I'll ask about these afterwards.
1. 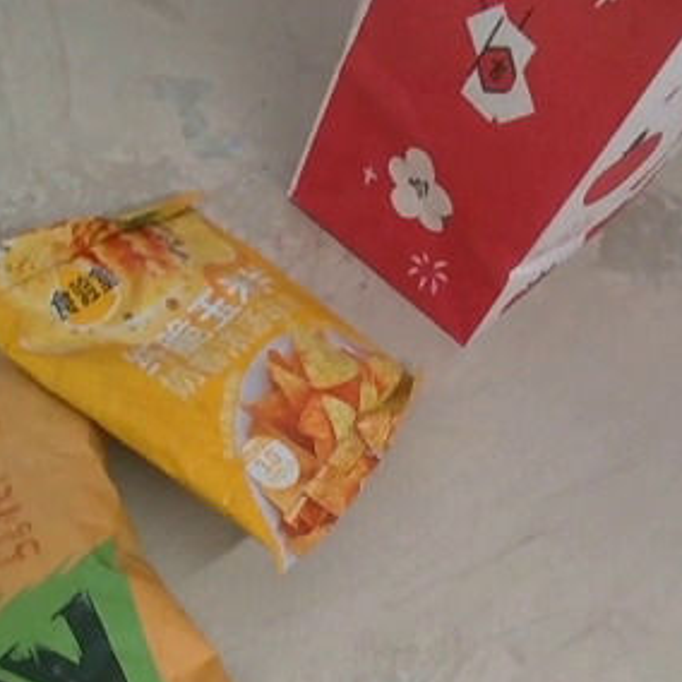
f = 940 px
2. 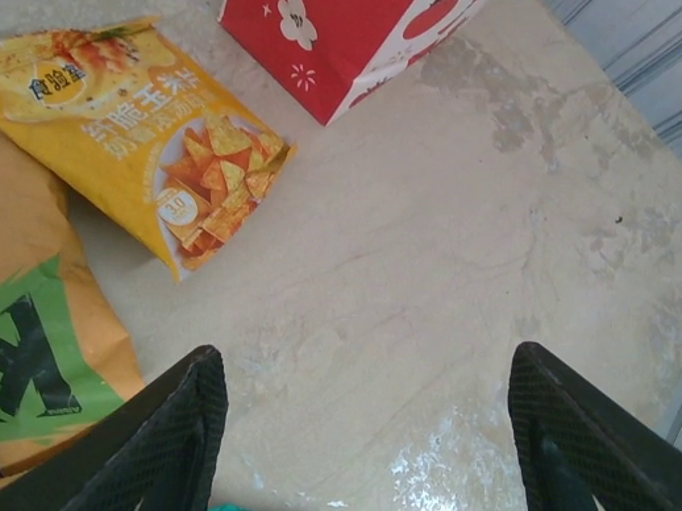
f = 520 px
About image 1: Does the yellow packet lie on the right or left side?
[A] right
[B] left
B
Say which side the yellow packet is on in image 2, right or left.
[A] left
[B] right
A
